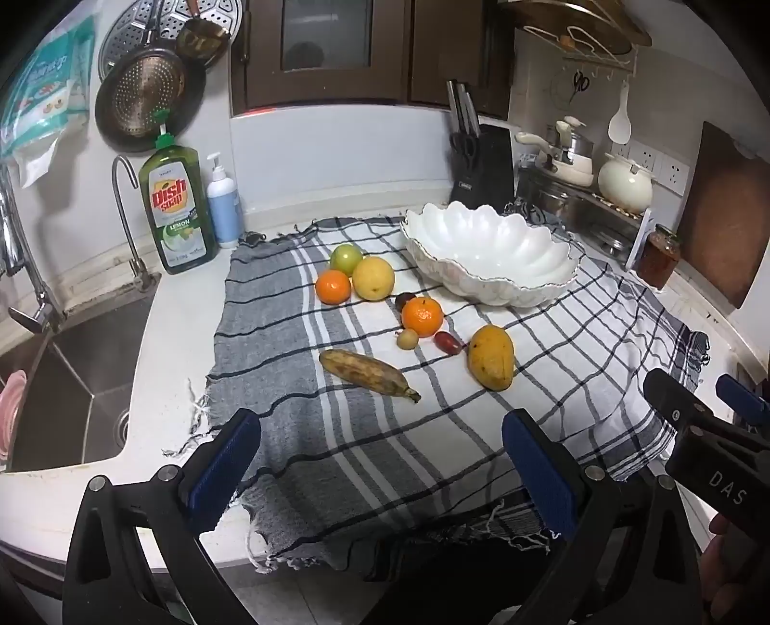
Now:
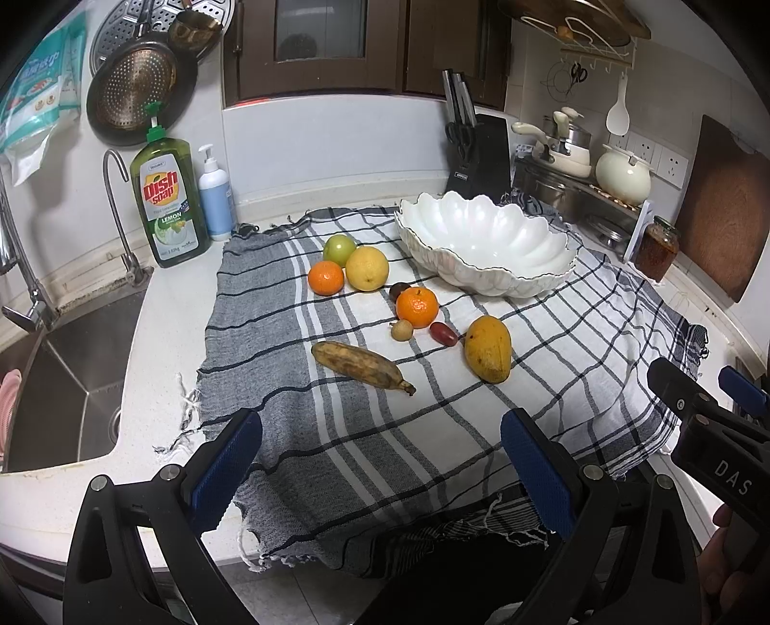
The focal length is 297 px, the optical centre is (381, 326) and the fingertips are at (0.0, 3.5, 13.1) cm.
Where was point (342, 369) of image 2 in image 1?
[349, 376]
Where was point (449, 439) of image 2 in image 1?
[453, 445]
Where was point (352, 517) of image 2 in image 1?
[358, 520]
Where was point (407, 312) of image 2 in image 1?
[413, 321]
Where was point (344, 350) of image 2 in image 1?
[351, 358]
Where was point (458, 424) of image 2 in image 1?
[461, 430]
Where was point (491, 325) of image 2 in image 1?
[494, 334]
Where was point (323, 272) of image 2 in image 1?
[330, 281]
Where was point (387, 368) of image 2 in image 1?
[393, 376]
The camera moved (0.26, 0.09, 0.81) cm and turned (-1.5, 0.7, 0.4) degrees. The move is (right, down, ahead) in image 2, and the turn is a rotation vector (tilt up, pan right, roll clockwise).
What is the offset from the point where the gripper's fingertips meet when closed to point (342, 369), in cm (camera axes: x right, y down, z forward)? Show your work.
Same point in image 1: (349, 376)
Lens distortion: small
Corrected for the turn = (349, 376) rotated by (1.5, -0.7, -0.4) degrees = (346, 368)
Parallax in x = 346 − 342 = 4 px, too small to triangulate
Depth by eye ≈ 26.7 cm
Right of the camera = (x − centre x) × depth / focal length = (342 − 381) × 26.7 / 297 = -3.5 cm
Down from the camera = (y − centre y) × depth / focal length = (369 − 326) × 26.7 / 297 = 3.9 cm
Offset = (right, down, depth) − fingertips = (-3.5, 3.9, 26.7) − (0.0, 3.5, 13.1) = (-3.5, 0.4, 13.6) cm
Between the fingers? no
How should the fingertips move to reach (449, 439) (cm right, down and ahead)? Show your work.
Same point in image 1: (453, 445)
Lens distortion: small
Corrected for the turn = (453, 445) rotated by (1.5, -0.7, -0.4) degrees = (449, 435)
Parallax in y = 435 − 439 = -4 px, too small to triangulate
Depth by eye ≈ 23.4 cm
Right of the camera ≈ 5.8 cm
Down from the camera ≈ 9.6 cm
Offset = (right, down, depth) − fingertips = (5.8, 9.6, 23.4) − (0.0, 3.5, 13.1) = (5.8, 6.1, 10.3) cm
Between the fingers? no
